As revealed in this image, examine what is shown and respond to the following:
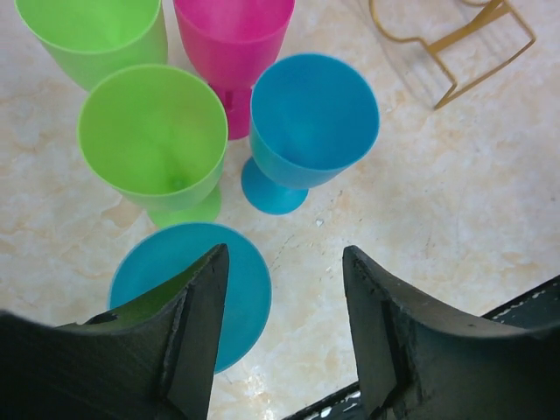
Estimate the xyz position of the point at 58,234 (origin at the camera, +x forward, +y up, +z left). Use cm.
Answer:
(32.5, -2.3, 21.7)

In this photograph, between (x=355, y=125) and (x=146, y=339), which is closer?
(x=146, y=339)

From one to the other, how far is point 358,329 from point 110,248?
289 millimetres

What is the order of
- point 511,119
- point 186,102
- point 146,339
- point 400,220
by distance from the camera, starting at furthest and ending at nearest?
point 511,119 > point 400,220 > point 186,102 > point 146,339

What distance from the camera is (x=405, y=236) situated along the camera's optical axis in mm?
388

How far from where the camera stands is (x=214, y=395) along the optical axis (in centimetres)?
31.9

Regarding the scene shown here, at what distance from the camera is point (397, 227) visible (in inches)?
15.29

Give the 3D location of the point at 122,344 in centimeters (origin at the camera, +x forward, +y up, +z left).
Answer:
(5.5, -2.2, 2.6)

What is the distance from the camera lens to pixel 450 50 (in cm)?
45.9

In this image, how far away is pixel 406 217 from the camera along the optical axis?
15.47 inches

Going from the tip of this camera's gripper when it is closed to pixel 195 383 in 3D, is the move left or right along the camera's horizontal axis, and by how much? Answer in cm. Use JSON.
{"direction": "left", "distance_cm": 2.6}

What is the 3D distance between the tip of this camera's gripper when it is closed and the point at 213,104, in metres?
0.115

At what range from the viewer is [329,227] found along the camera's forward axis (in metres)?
0.374

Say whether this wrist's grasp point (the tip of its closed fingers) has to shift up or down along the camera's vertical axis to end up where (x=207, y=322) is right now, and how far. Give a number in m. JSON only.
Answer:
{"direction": "down", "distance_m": 0.017}

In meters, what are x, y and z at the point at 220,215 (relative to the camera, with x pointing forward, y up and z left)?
(0.356, -0.005, 0.067)

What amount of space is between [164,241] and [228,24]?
8.11 inches

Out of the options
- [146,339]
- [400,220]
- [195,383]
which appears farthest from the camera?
[400,220]

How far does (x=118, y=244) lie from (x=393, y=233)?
29.0 cm

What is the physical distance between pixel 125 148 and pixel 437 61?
0.349 metres

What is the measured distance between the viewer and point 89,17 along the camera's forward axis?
0.257 meters

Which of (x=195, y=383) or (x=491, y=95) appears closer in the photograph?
(x=195, y=383)

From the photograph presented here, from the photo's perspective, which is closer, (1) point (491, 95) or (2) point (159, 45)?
(2) point (159, 45)

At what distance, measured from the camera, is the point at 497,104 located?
454mm

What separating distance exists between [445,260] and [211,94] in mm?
320

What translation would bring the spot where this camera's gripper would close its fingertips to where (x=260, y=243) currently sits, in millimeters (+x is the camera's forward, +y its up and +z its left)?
(208, -15, 26)

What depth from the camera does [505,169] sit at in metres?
0.433

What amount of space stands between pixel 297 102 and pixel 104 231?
223 millimetres
